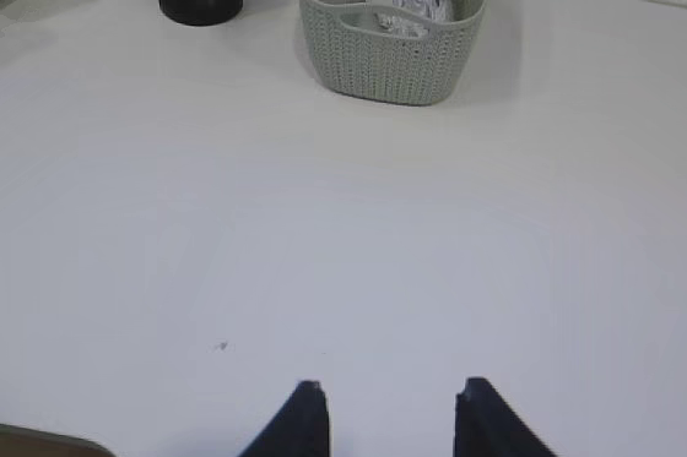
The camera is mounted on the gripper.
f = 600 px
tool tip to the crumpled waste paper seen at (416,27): 39.6 centimetres
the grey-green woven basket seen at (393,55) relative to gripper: 1.1 centimetres to the right; 3.1 centimetres up; 40.5 centimetres forward
